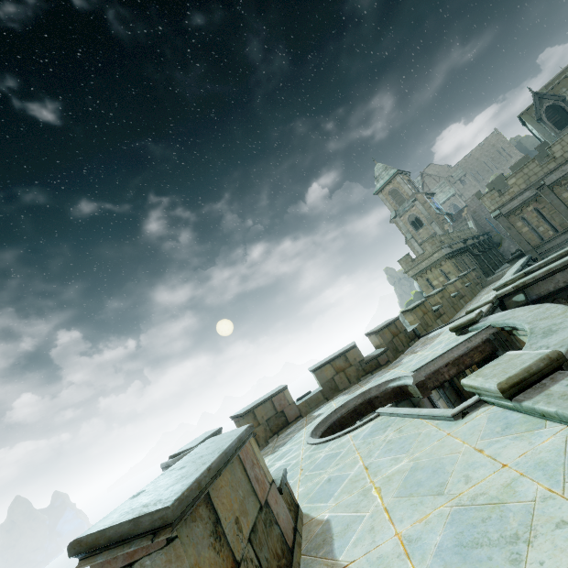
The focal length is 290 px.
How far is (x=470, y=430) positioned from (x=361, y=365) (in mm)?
8785

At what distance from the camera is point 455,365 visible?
8.16m

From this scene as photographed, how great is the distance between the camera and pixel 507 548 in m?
2.04

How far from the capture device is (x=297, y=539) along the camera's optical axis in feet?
11.3

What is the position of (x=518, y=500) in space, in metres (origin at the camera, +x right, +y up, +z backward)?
(1.90, -1.76, -2.36)

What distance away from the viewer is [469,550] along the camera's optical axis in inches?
86.3

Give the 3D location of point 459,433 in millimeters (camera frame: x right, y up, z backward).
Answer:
(2322, -1982, -3860)

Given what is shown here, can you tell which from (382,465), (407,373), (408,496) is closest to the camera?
(408,496)

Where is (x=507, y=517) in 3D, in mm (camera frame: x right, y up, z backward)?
(1748, -1818, -2273)

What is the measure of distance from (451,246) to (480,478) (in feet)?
99.2

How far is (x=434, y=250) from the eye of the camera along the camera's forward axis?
27055mm

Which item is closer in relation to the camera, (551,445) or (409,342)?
(551,445)

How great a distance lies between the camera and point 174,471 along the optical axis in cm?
270

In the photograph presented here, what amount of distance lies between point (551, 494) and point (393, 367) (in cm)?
923

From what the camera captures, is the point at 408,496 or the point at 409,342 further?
the point at 409,342

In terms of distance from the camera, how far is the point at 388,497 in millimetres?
3394

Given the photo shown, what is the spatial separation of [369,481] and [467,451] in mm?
1372

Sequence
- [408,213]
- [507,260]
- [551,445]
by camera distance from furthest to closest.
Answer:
[408,213] → [507,260] → [551,445]

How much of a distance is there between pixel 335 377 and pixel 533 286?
860 centimetres

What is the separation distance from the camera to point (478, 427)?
12.3 ft

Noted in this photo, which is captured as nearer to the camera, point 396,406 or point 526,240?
point 396,406

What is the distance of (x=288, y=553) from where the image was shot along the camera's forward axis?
3026 millimetres

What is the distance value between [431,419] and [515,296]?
9.98 meters
